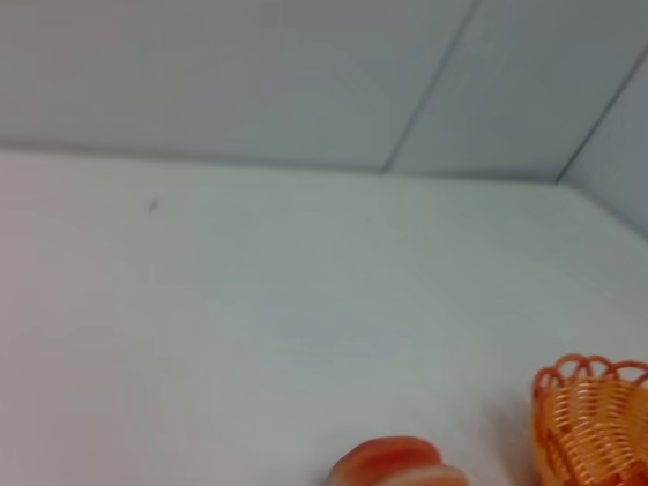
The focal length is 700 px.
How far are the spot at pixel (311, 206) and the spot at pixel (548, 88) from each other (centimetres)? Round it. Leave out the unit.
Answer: 36
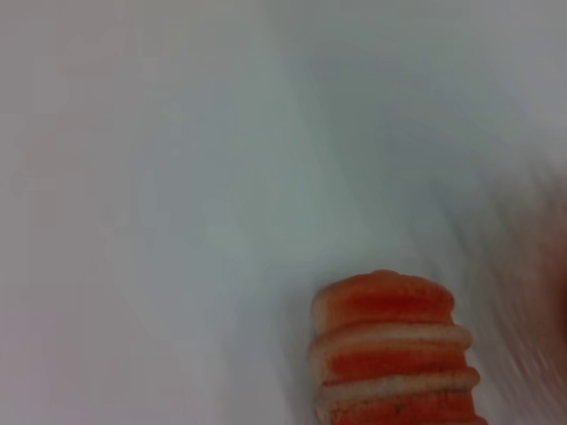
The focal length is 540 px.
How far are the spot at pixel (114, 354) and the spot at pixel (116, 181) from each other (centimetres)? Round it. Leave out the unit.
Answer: 7
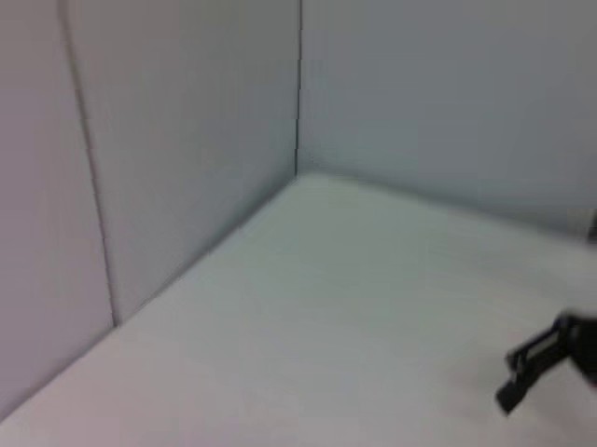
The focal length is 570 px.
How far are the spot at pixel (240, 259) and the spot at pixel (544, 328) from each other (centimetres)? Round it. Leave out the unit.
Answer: 33
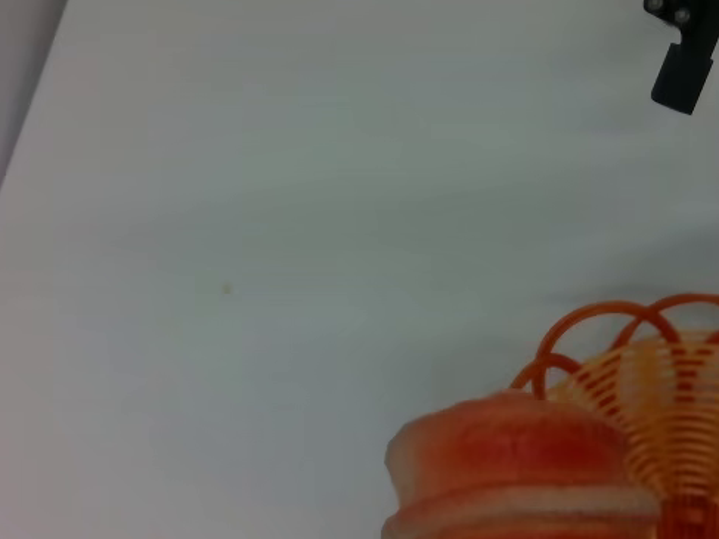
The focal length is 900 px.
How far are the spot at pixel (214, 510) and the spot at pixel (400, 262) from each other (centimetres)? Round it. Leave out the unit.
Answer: 12
